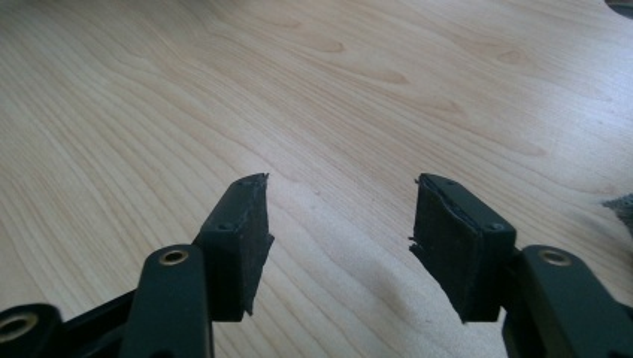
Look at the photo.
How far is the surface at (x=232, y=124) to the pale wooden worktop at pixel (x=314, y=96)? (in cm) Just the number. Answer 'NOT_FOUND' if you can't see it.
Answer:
5
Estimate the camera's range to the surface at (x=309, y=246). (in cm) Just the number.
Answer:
15
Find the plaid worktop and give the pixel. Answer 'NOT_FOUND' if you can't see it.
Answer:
NOT_FOUND
